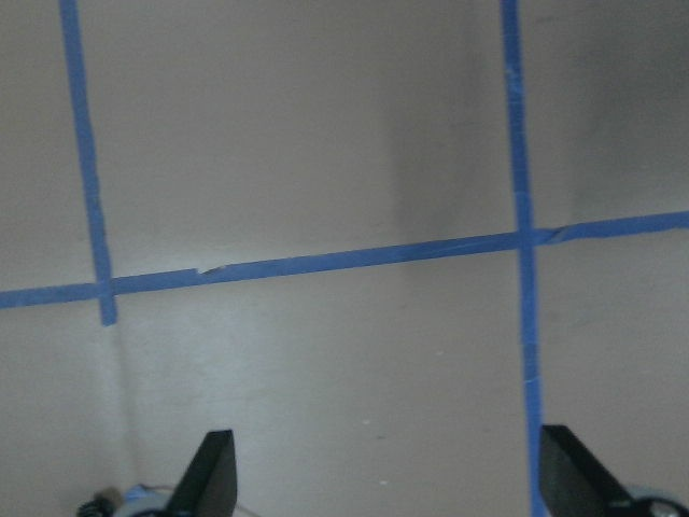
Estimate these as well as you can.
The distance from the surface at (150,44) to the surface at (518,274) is 0.254 m.
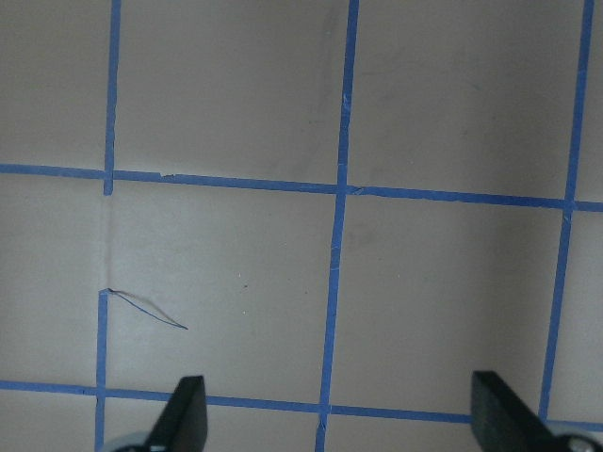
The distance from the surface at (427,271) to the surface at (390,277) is 0.039 m.
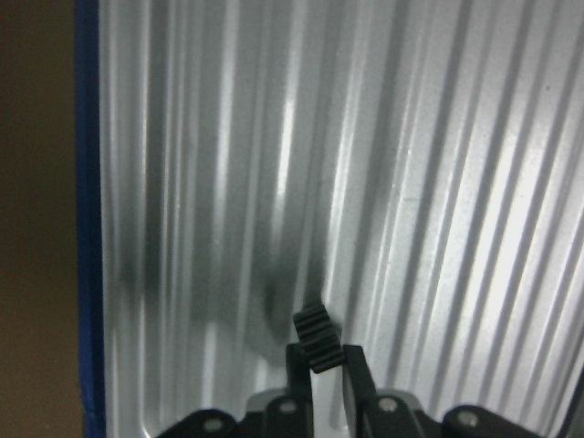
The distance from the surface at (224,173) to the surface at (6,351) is 0.106 m.
